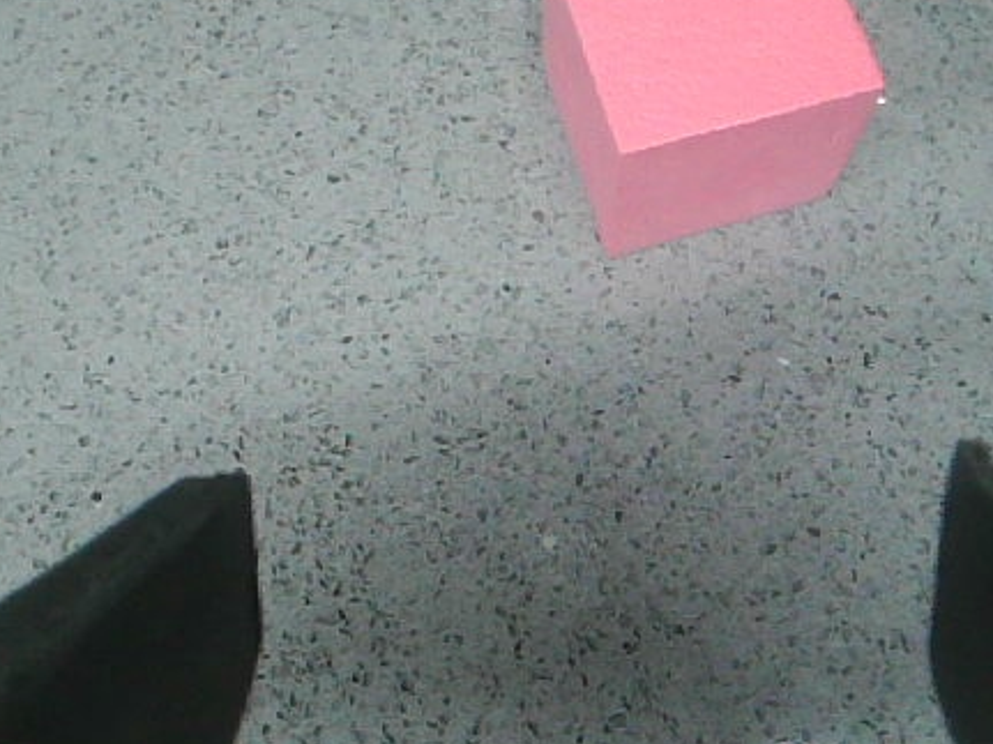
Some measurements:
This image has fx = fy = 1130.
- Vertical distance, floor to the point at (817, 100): 5.7 cm
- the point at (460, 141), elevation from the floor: 0.0 cm
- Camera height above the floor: 26.5 cm
